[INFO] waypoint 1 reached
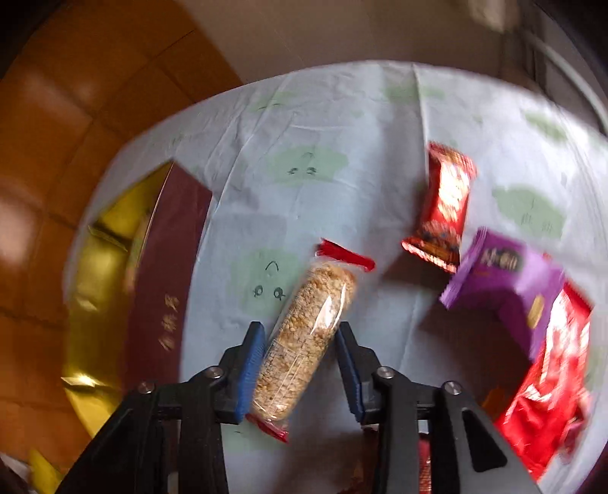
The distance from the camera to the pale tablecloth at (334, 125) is 18 cm.
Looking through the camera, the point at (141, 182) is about 20 cm away.
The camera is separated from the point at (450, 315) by 10 cm.
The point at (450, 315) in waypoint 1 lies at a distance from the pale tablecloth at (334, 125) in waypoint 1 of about 17 cm.
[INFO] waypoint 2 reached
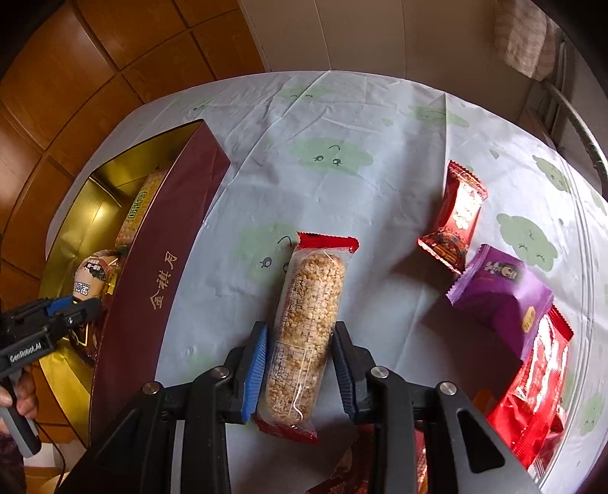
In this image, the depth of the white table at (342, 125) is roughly 19 cm.
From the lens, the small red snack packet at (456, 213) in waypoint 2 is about 11 cm away.
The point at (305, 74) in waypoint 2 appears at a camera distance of 25 cm.
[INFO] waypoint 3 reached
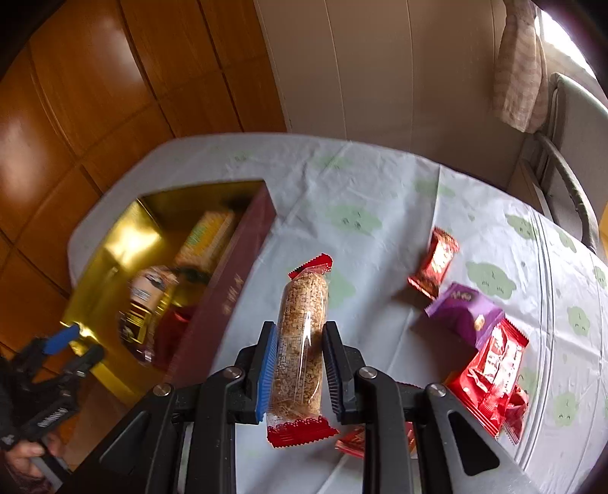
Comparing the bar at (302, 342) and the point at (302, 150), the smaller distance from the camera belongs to the bar at (302, 342).
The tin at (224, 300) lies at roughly 20 cm from the camera.
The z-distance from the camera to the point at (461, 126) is 77 cm.
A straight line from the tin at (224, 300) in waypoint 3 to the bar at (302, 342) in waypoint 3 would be 11 cm long.
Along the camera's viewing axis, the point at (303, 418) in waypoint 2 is 9 cm out.
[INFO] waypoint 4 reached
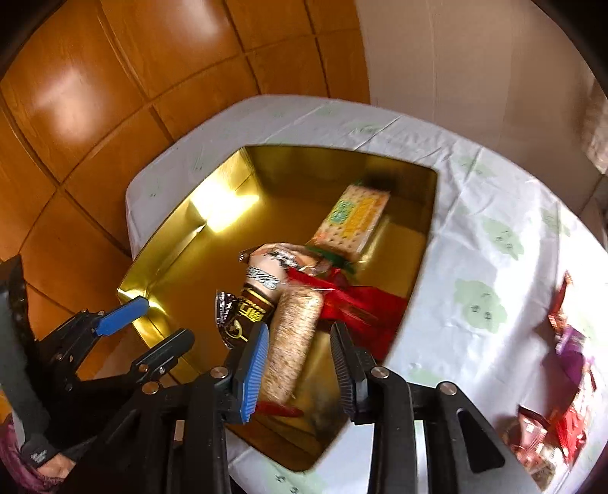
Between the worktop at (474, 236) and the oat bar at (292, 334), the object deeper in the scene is the worktop.
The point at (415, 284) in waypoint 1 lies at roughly 12 cm from the camera.
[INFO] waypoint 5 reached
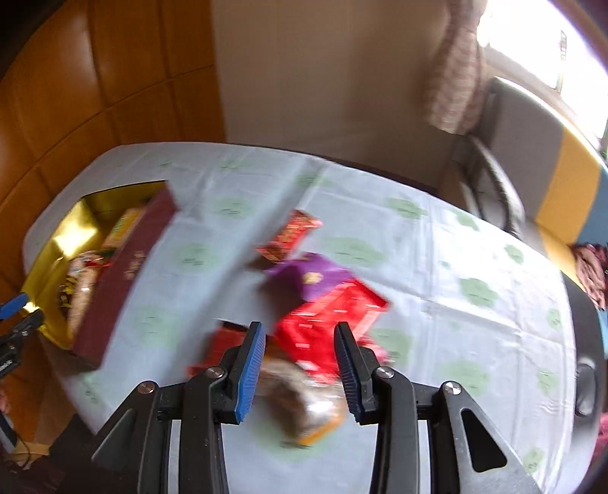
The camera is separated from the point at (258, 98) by 111 cm.
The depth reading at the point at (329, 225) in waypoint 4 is 22 cm.
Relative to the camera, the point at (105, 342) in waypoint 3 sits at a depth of 23 cm.
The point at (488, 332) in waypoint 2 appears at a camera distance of 10 cm.
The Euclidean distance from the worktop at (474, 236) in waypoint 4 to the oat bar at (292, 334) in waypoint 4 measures 21 cm.
